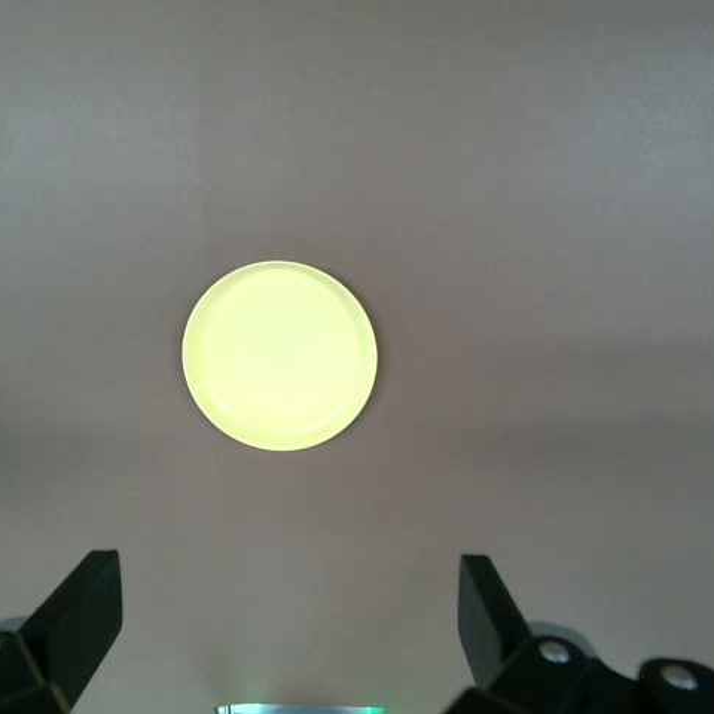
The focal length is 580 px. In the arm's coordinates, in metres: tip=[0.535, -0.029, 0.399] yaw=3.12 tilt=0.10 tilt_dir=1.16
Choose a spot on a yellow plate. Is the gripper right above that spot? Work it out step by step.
Yellow plate: pixel (278, 345)
Going straight down, the gripper lands at: (334, 334)
Offset right in the image: about -0.054 m
Offset up in the image: about -0.011 m
Image right, in the arm's axes = (cos(yaw), sin(yaw)) = (cos(3.12), sin(3.12)) = (-1.000, 0.022)
Image up, in the arm's axes = (-sin(yaw), cos(yaw)) = (-0.022, -1.000)
Move = offset right * image right + offset up * image up = -0.054 * (-1.000, 0.022) + (-0.011) * (-0.022, -1.000) = (0.054, 0.010) m
Goal = tip + move = (0.535, -0.029) + (0.054, 0.010) = (0.589, -0.019) m
Distance to move = sqrt(0.054^2 + 0.010^2) = 0.055 m
Lined up (within 0.02 m)? 0.055 >= 0.02, so no
